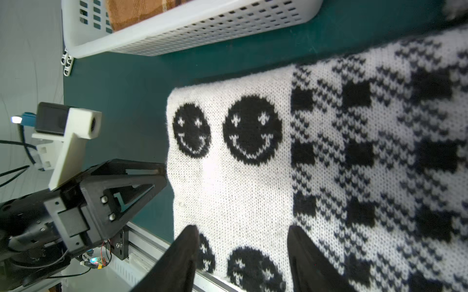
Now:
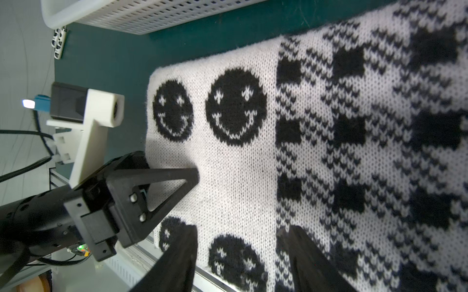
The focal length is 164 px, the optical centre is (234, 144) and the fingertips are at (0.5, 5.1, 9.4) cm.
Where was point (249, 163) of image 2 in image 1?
[266, 181]
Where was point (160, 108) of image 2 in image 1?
[179, 128]
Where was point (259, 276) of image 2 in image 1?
[278, 286]
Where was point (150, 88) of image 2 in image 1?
[169, 110]
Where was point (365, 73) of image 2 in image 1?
[371, 104]
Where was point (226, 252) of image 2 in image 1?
[244, 263]
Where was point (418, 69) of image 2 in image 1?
[419, 103]
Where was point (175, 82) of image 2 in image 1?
[193, 105]
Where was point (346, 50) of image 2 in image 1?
[354, 83]
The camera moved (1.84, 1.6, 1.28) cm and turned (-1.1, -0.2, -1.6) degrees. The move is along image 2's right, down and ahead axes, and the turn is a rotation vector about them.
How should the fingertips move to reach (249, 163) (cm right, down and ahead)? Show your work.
Same point in image 1: (266, 181)
Lens distortion: small
With the camera's turn undone = (266, 181) rotated by (1.1, 0.2, 1.6) degrees = (265, 179)
Shift in x = 265 - 249 = 16 px
Pixels from centre = 265 - 234 = 31 px
Depth = (focal length × move right - pixels from centre × move ahead) / shift = (164 × 1.84 - 31 × 1.28) / 16 = (301.76 - 39.68) / 16 = 262.08 / 16 = 16.4 cm
Right of the camera = (x - centre x) × depth / focal length = (249 - 234) × 16.4 / 164 = 1.5 cm
Down from the camera = (y - centre y) × depth / focal length = (163 - 144) × 16.4 / 164 = 1.9 cm
Offset = (right, down, depth) - fingertips = (1.5, 1.9, 16.4) - (0.5, 5.1, 9.4) = (1.0, -3.2, 7.0) cm
If I closed now, would that point be between the fingertips? no
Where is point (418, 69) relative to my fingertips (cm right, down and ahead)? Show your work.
Same point in image 1: (419, 103)
Lens distortion: small, but non-square pixels can throw off triangulation
Depth by eye ≈ 10.1 cm
Right of the camera ≈ 11.4 cm
Down from the camera ≈ -4.3 cm
Offset = (right, down, depth) - fingertips = (11.4, -4.3, 10.1) - (0.5, 5.1, 9.4) = (10.9, -9.4, 0.7) cm
If I closed now, would that point be between the fingertips? no
